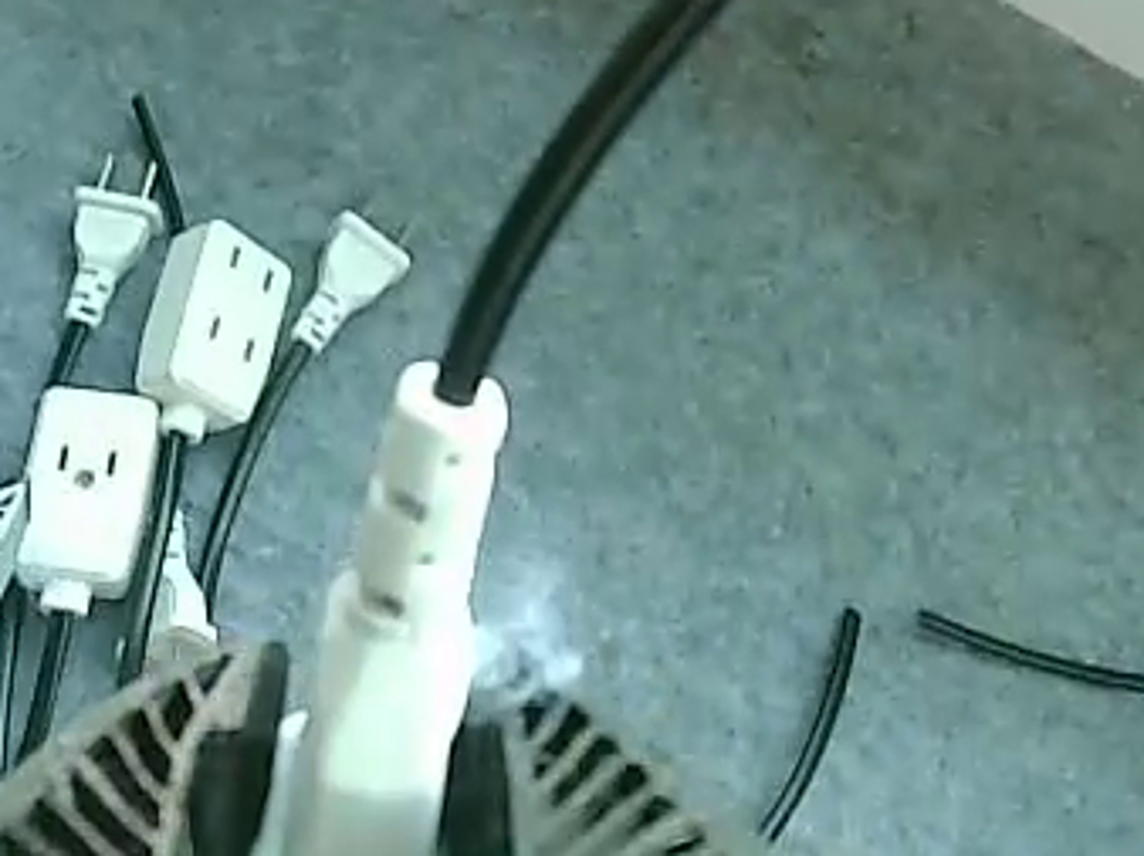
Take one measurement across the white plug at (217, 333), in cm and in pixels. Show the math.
Actual size ≈ 3.3 cm
Opposite edges: (150, 311), (272, 351)
Size in pixels = √((272 - 150)² + (351 - 311)²) = 128 px
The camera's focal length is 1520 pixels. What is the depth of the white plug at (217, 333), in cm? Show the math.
Depth = focal length × actual size / size in pixels = 1520 × 3.3 / 128 = 39.2 cm
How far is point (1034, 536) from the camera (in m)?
0.413
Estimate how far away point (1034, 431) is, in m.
0.428
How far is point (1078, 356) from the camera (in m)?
0.440
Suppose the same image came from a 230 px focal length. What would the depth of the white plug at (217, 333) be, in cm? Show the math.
Depth = focal length × actual size / size in pixels = 230 × 3.3 / 128 = 5.9 cm
